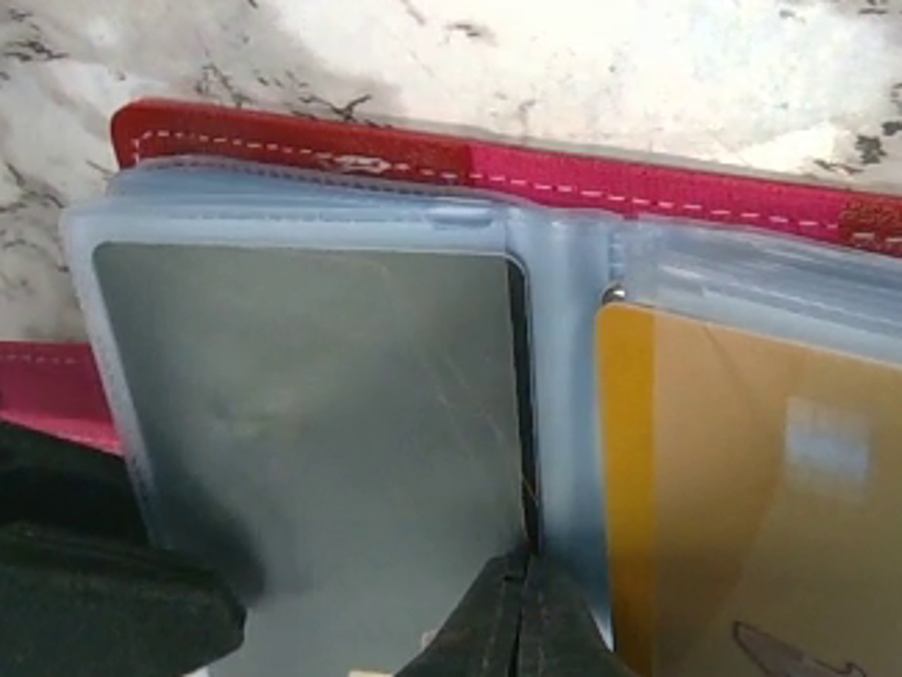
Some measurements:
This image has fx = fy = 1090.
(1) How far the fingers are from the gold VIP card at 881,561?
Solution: 0.057 meters.
